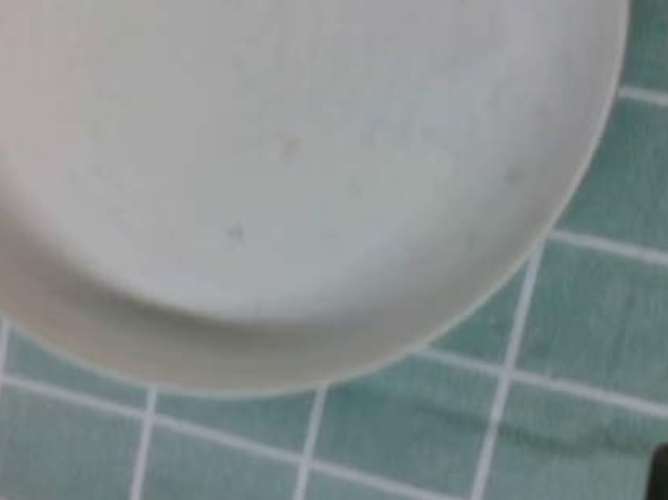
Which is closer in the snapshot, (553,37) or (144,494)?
(553,37)

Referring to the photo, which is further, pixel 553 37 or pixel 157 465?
pixel 157 465

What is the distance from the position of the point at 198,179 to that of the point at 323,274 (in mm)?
50

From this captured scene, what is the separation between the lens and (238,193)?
303 mm

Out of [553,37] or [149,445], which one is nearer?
[553,37]

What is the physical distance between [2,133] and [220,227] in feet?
0.25

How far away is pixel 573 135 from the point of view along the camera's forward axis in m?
0.25

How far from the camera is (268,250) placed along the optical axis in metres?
0.30

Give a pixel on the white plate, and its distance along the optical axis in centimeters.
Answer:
(241, 97), 29.8 centimeters

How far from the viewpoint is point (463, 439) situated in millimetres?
309

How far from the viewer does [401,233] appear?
0.960 ft

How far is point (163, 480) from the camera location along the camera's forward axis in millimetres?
330

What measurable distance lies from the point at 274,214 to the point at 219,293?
3.2 centimetres

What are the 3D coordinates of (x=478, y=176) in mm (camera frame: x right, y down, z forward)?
(43, -22, 282)

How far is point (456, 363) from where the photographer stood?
305 mm

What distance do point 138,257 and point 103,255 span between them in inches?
0.45

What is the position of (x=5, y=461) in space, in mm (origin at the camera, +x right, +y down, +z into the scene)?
(-116, 75, 339)

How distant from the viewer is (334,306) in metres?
0.30
